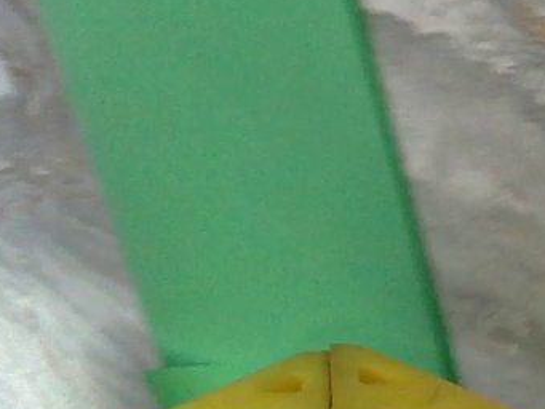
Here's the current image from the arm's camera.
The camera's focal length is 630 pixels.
> For this image, determine the depth of point x=310, y=395. I need it in m. Leave out the unit.
0.078
> For this image, determine the depth of point x=13, y=2. I need it in m. Leave out the unit.
0.195
> For this image, determine the depth of point x=168, y=258. I need it in m. Leave out the unit.
0.166
> For this image, determine the depth of point x=66, y=166. I need it in m. Leave out the unit.
0.199
